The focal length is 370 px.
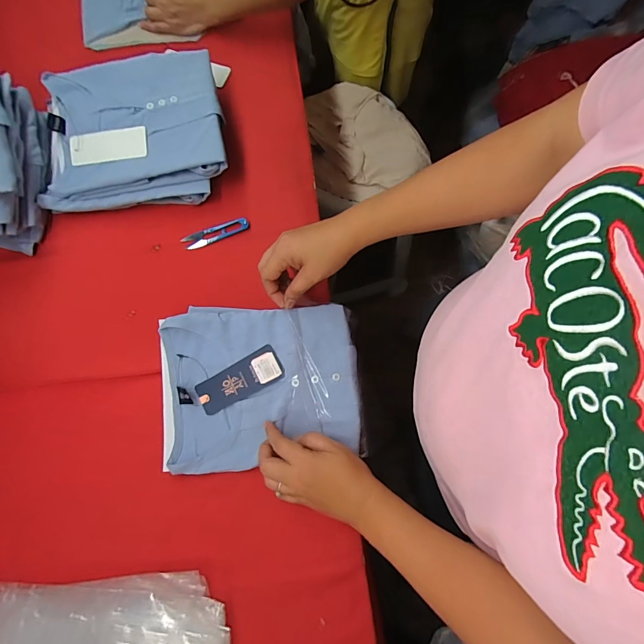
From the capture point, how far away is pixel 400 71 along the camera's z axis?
909 mm

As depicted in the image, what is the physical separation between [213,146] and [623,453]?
1.868 feet

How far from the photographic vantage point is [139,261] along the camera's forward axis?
567 mm

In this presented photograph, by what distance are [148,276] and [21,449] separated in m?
0.292

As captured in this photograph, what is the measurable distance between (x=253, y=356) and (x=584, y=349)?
1.273 ft

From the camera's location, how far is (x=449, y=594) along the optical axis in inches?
13.11

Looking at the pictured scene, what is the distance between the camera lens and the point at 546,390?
21.6 centimetres

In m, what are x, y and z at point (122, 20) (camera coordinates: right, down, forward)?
(-0.366, -0.552, 0.679)

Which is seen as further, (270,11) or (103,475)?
(270,11)

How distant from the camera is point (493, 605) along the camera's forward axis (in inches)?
11.94

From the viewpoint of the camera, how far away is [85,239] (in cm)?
56.3

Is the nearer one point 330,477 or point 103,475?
point 330,477

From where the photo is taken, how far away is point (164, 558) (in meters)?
0.471

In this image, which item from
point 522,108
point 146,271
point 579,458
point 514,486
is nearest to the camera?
point 579,458

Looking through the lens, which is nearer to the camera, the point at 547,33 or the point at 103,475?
the point at 103,475

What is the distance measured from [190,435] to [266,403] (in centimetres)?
11.0

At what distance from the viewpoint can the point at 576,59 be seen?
0.853 metres

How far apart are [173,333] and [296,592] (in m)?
0.370

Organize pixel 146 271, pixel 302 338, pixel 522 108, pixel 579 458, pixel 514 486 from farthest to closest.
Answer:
pixel 522 108 > pixel 146 271 > pixel 302 338 > pixel 514 486 > pixel 579 458

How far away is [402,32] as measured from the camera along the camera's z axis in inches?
32.67

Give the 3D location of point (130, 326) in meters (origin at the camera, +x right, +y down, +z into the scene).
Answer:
(-0.281, 0.007, 0.545)

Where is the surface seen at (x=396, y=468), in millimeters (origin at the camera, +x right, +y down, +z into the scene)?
(253, 497, 1262)

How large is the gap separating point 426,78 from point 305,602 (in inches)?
70.54
